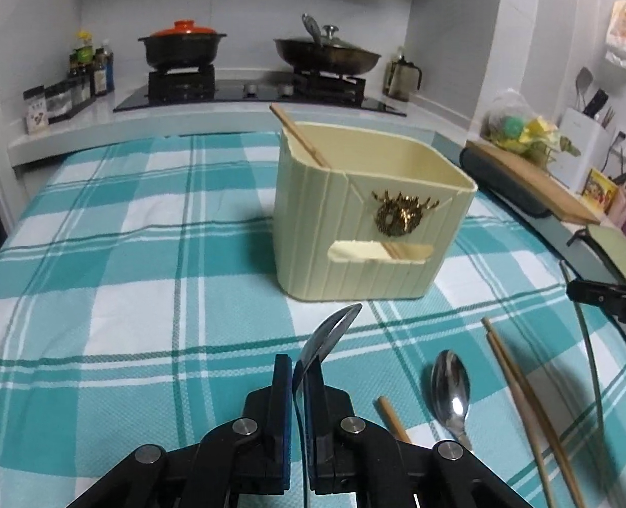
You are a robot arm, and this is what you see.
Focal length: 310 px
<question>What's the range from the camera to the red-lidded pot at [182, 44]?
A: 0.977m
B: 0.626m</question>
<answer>B</answer>
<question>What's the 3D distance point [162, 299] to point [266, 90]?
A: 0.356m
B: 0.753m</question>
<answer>B</answer>
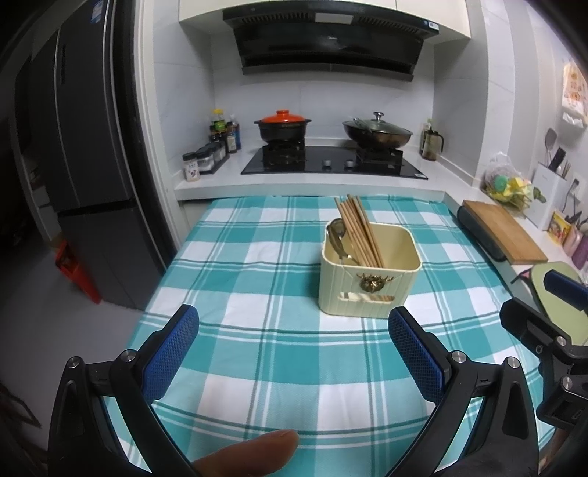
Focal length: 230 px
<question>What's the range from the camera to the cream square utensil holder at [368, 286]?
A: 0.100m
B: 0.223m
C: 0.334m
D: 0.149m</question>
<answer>C</answer>
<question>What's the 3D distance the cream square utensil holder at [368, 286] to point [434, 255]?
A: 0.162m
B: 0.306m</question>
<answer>B</answer>
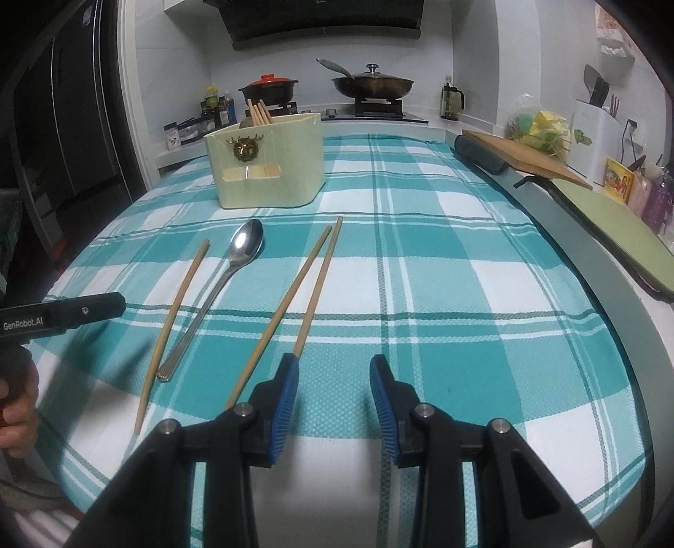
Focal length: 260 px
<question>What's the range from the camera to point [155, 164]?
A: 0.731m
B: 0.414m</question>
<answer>A</answer>
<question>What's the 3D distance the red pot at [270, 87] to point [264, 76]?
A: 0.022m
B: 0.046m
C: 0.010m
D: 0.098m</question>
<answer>D</answer>
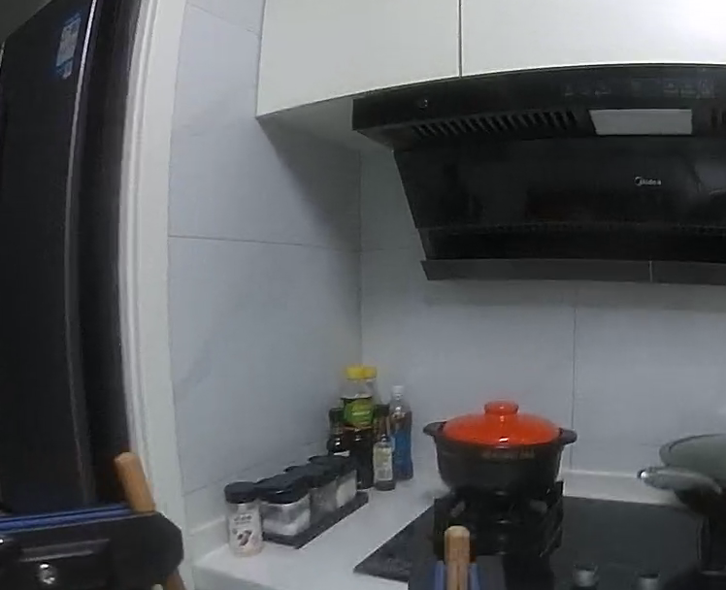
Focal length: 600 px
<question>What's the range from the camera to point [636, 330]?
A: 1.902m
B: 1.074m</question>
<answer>B</answer>
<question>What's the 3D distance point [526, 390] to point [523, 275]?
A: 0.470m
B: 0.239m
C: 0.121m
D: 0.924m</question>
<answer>B</answer>
